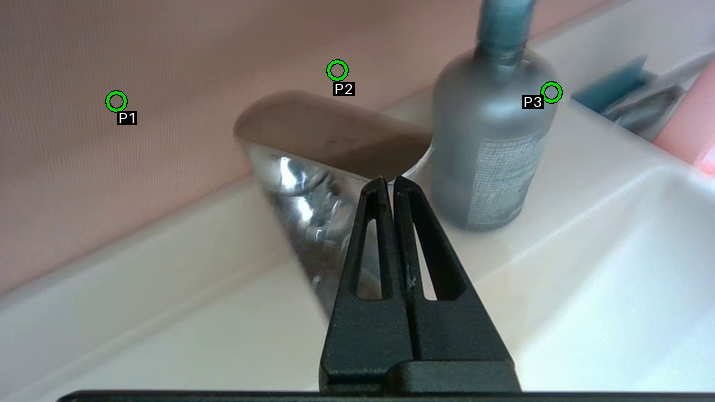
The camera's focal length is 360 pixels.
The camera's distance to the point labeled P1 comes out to 220 mm.
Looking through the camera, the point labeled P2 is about 279 mm away.
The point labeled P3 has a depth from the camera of 192 mm.
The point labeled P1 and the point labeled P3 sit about 253 mm from each other.
